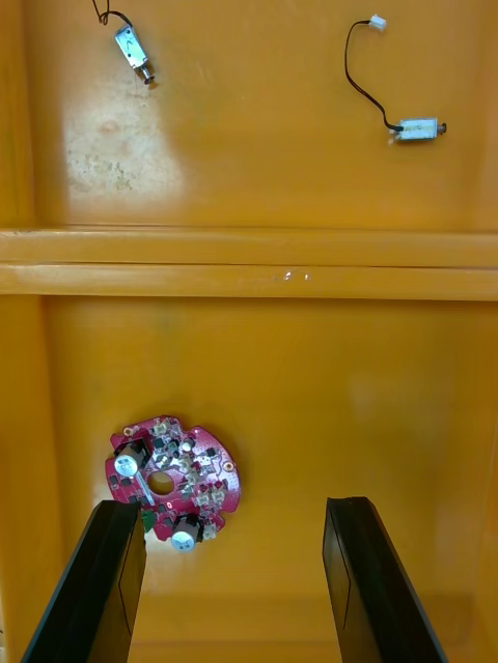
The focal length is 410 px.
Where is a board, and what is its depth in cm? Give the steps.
Location: (171, 479)
Edge pixels: (124, 427), (222, 526)
Size in pixels = sqrt((222 - 124)**2 + (526 - 427)**2) = 139 px
Actual size ~ 9.4 cm
Depth = focal length * actual size / size in pixels = 410 * 9.4 / 139 = 27.7 cm
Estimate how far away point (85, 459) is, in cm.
27.8
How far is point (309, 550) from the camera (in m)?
0.291
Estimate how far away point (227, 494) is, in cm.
26.7
